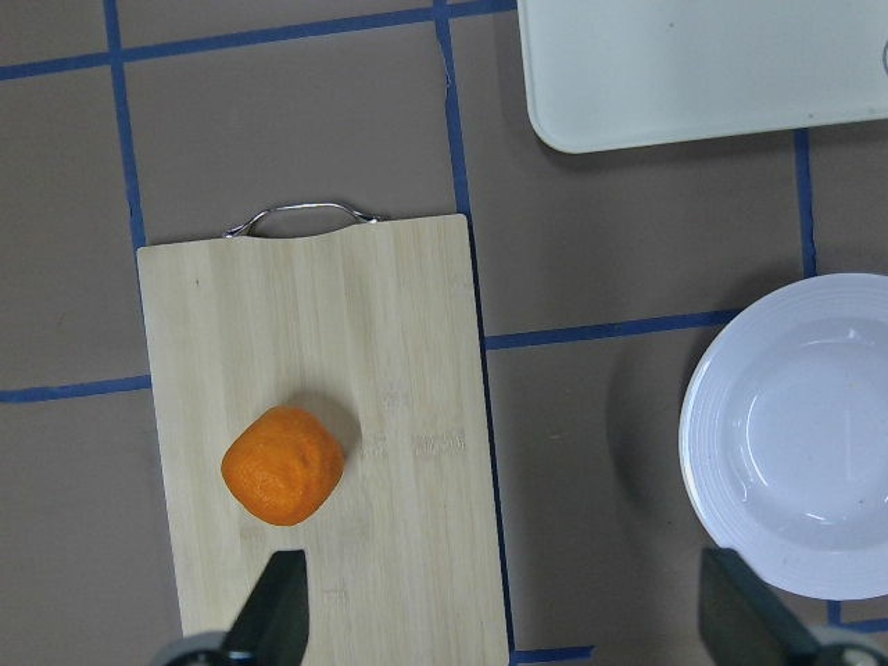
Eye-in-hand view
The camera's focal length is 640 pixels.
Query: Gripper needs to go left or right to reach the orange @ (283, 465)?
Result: Left
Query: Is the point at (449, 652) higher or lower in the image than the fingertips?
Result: Lower
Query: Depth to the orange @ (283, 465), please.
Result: 41.0 cm
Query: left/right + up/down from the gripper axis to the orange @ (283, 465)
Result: 11.7 cm left / 5.2 cm down
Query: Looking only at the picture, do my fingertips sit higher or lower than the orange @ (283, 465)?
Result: Lower
